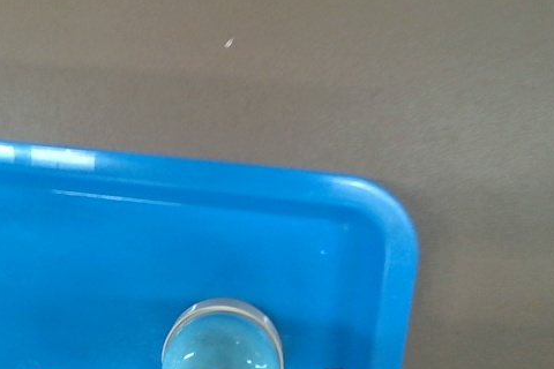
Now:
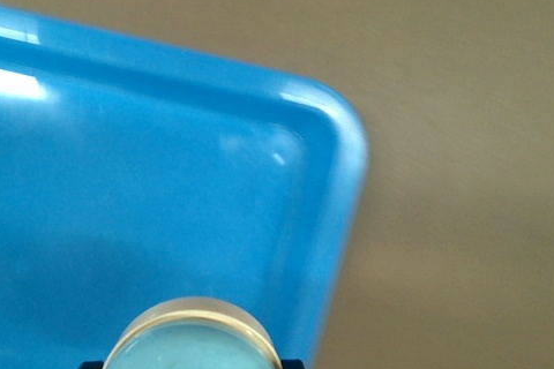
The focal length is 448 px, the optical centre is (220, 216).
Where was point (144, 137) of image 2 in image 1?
[195, 240]
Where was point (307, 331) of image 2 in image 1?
out of view
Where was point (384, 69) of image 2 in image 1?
[429, 146]
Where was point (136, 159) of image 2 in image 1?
[189, 261]
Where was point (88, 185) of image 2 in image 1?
[147, 289]
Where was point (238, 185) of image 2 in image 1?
[290, 277]
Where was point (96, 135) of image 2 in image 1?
[150, 242]
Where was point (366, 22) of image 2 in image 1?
[402, 102]
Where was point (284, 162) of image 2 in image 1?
[335, 250]
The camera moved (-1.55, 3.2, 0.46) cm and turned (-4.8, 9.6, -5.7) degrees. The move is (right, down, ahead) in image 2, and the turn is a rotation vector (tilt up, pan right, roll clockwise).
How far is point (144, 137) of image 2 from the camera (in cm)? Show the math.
Same point in image 1: (195, 240)
Lens distortion: small
Without the rotation = (195, 240) rotated by (4.8, -9.6, 5.7) degrees = (118, 196)
Disparity in y = 196 - 137 = 59 px
Pixels from centre = 196 - 216 = -20 px
Depth = (focal length * move down - pixels from centre * move ahead) / disparity = (448 * 3.2 - (-20) * 0.46) / 59 = (1433.6 - (-9.2)) / 59 = 1442.8 / 59 = 24.5 cm
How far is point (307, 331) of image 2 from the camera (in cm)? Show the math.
Same point in image 1: out of view, so can't triangulate
Depth: about 23.6 cm
